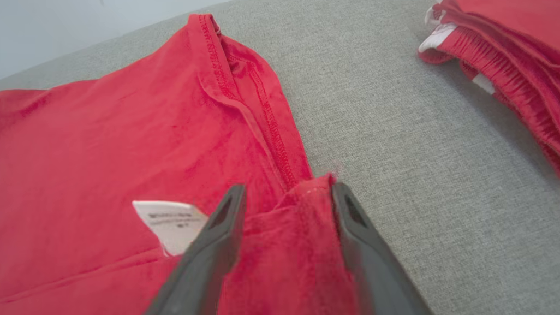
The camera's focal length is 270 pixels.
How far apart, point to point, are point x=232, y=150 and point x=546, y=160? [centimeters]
Around 17.8 centimeters.
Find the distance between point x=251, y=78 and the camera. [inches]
It's 8.1 inches away.
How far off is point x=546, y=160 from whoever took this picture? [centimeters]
It's about 13.1 centimeters away.
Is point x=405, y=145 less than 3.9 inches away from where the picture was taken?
no
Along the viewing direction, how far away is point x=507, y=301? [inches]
Roughly 4.0 inches from the viewpoint.
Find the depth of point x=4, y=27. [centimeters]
I'd estimate 42.6 centimeters.
